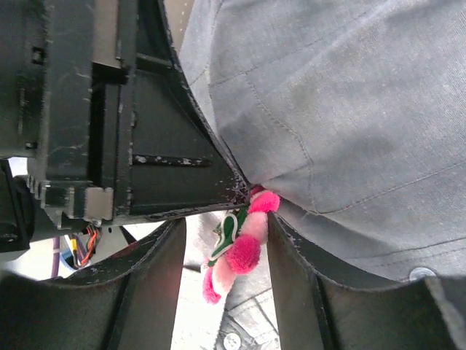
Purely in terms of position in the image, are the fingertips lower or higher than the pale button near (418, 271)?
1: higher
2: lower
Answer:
1
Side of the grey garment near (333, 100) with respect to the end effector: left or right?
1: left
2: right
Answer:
2
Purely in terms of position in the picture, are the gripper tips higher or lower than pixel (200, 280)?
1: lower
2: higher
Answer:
2
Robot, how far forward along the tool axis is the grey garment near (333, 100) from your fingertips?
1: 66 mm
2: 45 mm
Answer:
2
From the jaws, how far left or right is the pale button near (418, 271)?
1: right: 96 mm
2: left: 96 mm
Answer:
1
